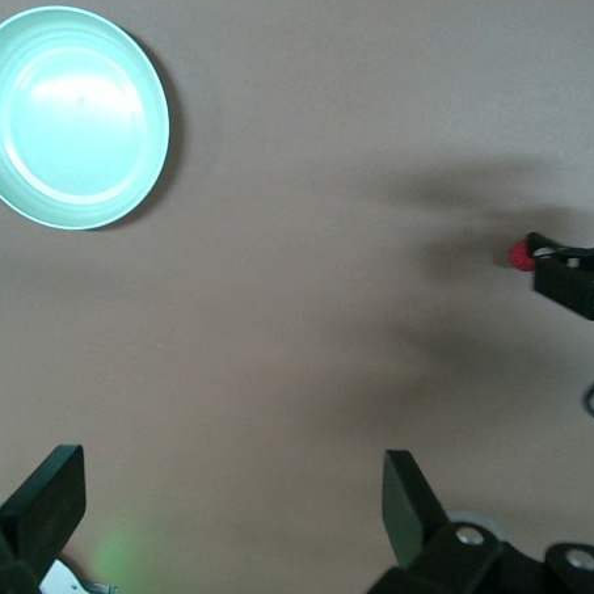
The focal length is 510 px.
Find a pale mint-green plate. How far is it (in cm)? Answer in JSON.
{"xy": [66, 114], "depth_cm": 48.5}
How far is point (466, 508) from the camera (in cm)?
56.4
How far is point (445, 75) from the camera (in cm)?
45.6
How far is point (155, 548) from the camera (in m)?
0.61
